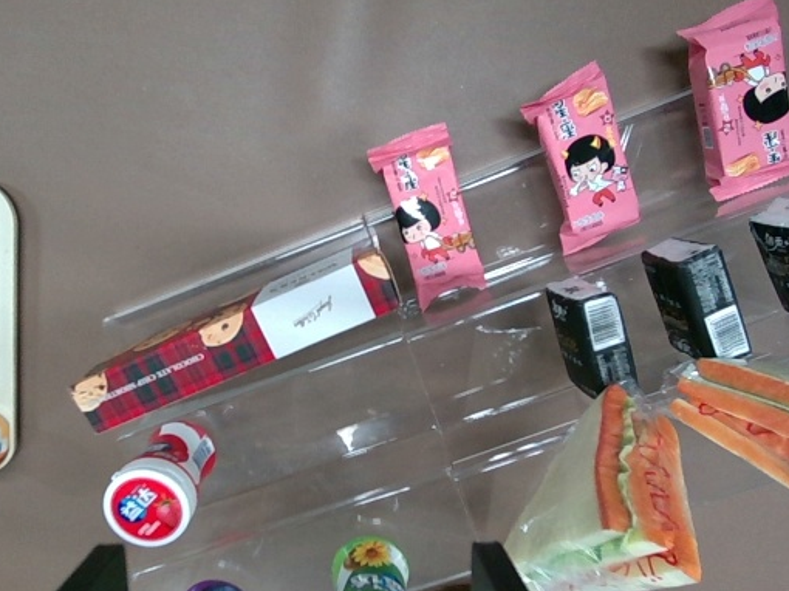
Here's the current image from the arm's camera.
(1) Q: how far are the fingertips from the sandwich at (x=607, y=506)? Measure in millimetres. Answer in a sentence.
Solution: The sandwich at (x=607, y=506) lies roughly 191 mm from the fingertips.
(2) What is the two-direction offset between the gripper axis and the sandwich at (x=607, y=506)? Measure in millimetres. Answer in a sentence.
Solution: Aligning the claw with the sandwich at (x=607, y=506) in the tool frame takes 136 mm right and 41 mm down.
